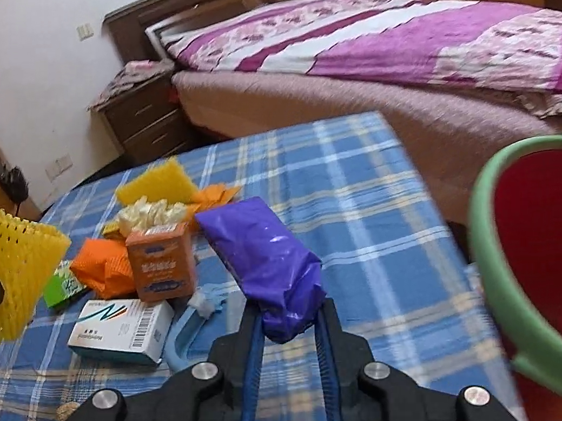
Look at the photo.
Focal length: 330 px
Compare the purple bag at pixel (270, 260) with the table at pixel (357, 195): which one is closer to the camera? the purple bag
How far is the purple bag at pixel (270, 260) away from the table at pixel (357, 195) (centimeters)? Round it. ~20 centimeters
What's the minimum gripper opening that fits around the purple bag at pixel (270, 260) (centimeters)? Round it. ~3 centimeters
